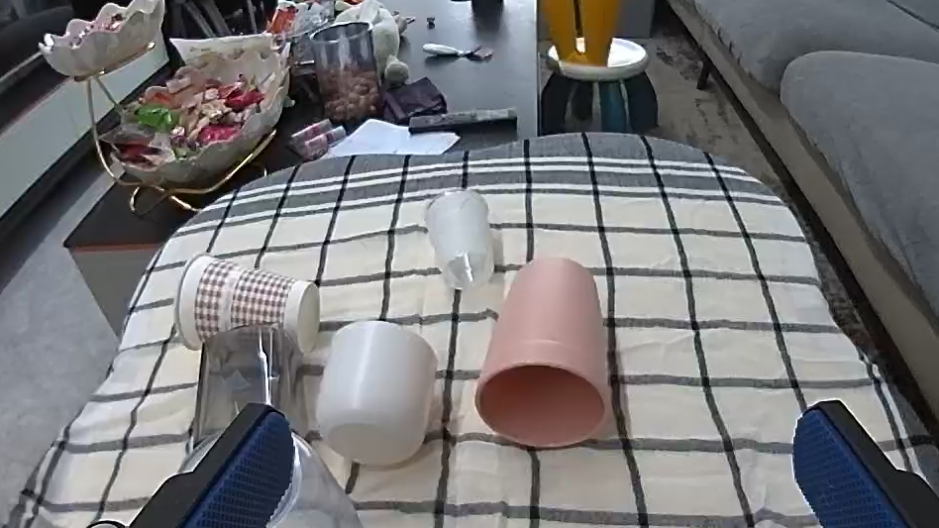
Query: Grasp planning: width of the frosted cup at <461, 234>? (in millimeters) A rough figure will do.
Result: Roughly 47 millimetres.
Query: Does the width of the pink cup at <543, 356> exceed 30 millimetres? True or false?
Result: True
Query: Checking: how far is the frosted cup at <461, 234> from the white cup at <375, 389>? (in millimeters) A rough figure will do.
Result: approx 164 millimetres
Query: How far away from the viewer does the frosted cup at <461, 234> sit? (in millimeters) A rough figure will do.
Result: Depth: 456 millimetres.
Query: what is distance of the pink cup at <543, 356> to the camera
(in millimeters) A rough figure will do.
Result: The camera is 315 millimetres from the pink cup at <543, 356>.
